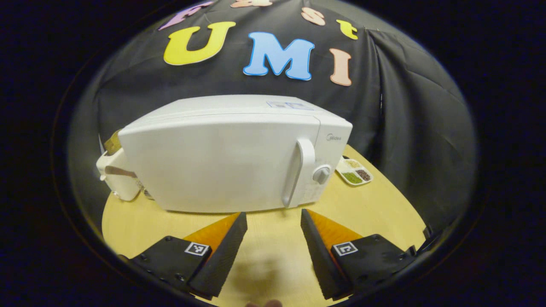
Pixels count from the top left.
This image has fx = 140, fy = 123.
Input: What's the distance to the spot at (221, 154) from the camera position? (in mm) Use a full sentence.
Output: The range from the camera to the spot at (221, 154) is 200 mm.
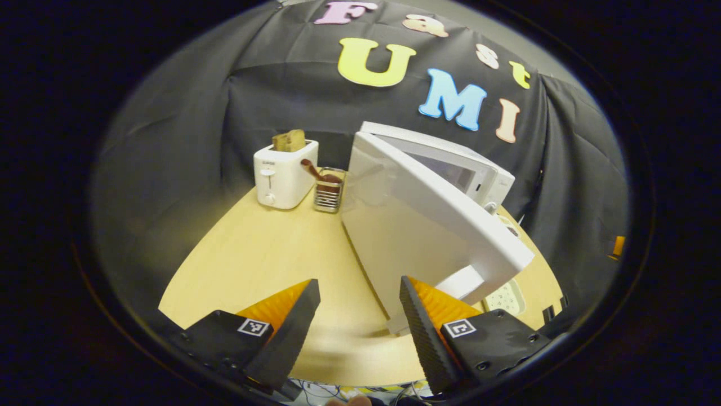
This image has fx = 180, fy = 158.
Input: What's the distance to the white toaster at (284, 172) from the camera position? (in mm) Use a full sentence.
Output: The range from the camera to the white toaster at (284, 172) is 414 mm.
